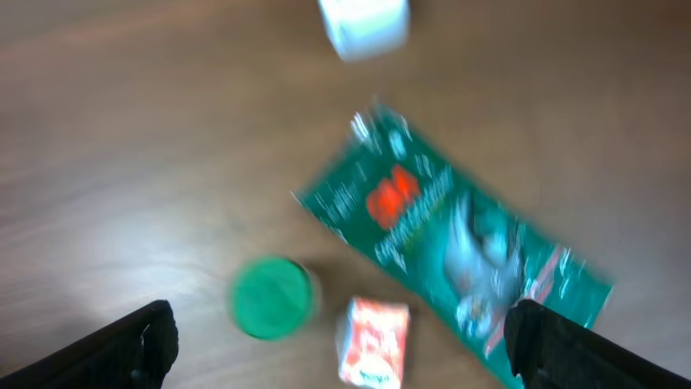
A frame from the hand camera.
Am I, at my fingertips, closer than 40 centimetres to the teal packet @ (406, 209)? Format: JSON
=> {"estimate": true}
